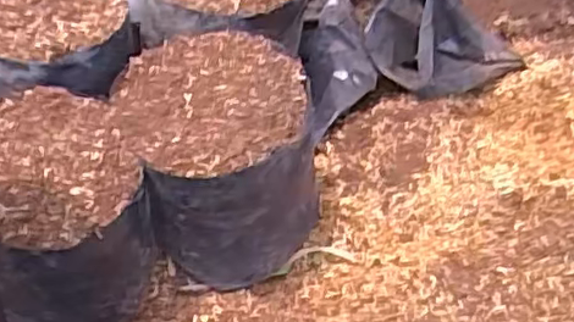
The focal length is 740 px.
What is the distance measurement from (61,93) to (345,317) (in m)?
0.299

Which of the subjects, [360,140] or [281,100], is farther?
[360,140]

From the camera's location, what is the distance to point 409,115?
75.5 cm

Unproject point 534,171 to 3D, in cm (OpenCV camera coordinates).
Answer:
(21.9, 1.0, 68.3)

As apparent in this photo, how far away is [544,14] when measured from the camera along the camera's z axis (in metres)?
0.962

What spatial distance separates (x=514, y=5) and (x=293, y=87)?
493mm

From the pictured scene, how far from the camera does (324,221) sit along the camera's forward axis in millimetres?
659

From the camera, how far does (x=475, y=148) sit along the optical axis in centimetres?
71.6

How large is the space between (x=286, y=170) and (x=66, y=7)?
287mm

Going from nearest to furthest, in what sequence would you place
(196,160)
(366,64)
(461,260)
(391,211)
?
(196,160)
(461,260)
(391,211)
(366,64)

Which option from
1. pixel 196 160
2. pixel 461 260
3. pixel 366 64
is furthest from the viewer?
pixel 366 64

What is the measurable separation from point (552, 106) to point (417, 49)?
15.2cm

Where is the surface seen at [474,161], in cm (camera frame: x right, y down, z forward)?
(17.4, 0.1, 70.9)

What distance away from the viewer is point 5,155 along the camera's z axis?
0.548 meters

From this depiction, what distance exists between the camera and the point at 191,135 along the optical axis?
56.8 cm

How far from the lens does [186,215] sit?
57.5 cm

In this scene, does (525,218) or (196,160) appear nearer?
(196,160)

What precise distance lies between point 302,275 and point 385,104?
214mm

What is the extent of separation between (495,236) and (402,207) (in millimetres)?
94

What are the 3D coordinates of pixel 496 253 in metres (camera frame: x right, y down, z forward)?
(0.170, 0.076, 0.619)

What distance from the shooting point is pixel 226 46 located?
62.6 cm

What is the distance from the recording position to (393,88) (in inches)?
31.26

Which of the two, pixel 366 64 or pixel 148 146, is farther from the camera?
pixel 366 64
